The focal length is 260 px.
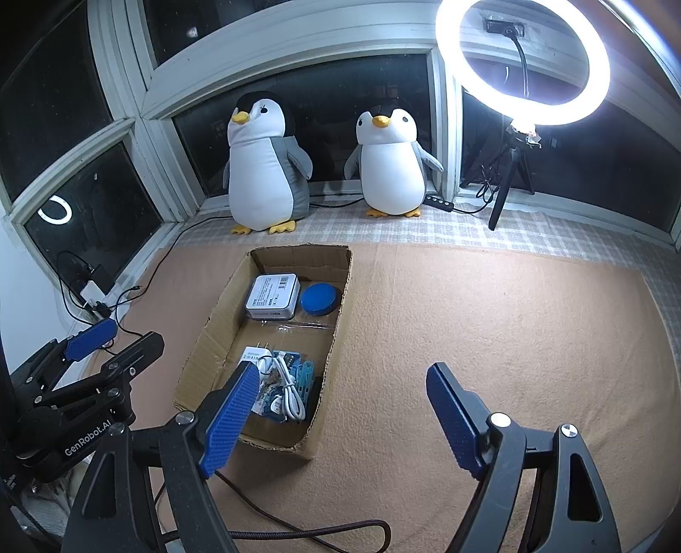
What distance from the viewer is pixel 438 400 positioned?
94 millimetres

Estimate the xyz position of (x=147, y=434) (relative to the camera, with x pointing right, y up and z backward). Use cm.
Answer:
(-6.5, -4.7, -6.1)

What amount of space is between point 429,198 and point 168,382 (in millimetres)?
586

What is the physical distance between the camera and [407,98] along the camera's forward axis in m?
0.394

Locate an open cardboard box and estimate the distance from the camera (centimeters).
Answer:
(204, 332), 30.0 centimeters

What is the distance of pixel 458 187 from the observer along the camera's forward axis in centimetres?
48.7

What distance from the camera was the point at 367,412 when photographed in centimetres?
26.5

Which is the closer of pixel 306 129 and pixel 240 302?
pixel 240 302

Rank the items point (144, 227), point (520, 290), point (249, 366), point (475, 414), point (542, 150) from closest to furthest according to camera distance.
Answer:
point (475, 414) → point (249, 366) → point (520, 290) → point (542, 150) → point (144, 227)

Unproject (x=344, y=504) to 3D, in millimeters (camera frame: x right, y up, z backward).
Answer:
(3, -209, -202)

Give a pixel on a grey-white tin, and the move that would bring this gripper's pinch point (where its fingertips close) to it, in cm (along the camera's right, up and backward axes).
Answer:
[273, 296], offset (-9.7, 3.5, -22.7)

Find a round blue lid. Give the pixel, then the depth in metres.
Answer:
(319, 299), 0.353 metres

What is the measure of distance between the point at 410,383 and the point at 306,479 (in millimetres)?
157

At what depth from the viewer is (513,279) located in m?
0.342

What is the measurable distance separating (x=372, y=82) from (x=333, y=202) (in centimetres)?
28.4

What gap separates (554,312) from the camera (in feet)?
0.952

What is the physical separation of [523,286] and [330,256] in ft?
0.978

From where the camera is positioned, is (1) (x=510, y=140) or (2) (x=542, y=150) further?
(2) (x=542, y=150)

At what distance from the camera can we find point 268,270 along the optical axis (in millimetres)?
414

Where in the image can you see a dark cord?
[298, 532]

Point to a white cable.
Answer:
[290, 394]

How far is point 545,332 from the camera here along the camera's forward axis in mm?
277
